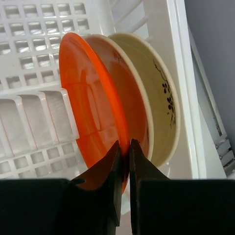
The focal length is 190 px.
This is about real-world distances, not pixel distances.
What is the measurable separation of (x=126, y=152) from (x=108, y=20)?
196mm

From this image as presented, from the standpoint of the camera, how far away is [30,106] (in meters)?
0.261

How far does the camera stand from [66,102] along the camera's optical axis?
256 mm

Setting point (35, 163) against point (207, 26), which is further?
point (207, 26)

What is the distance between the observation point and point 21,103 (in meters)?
0.258

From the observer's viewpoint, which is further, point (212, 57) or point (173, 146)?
point (212, 57)

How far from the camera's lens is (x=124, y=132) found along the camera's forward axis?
127 mm

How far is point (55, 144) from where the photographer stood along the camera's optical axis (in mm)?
276

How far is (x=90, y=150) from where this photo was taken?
24.2 centimetres

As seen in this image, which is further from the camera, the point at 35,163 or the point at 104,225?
the point at 35,163

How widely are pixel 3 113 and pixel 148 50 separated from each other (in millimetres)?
201

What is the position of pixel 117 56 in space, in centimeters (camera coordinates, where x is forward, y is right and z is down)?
(15.4, 0.0, -4.8)

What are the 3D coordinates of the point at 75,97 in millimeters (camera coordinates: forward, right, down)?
(244, -52, -25)

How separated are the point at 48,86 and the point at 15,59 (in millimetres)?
49

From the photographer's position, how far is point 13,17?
0.242 metres

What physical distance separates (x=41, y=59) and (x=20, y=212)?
0.841 ft

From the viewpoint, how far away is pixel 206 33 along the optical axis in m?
0.326
